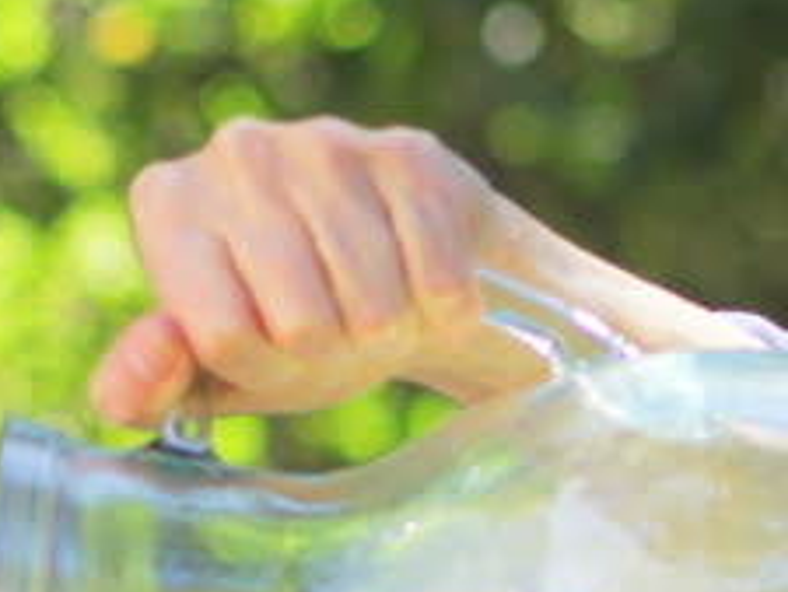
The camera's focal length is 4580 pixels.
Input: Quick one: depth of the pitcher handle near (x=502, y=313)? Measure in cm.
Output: 153.6
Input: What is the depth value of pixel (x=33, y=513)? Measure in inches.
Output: 56.5
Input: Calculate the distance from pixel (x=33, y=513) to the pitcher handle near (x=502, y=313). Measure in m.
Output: 0.194
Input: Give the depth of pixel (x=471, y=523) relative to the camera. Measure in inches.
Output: 57.6
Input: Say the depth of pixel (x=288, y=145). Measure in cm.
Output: 156.9
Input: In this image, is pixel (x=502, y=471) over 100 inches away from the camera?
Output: no
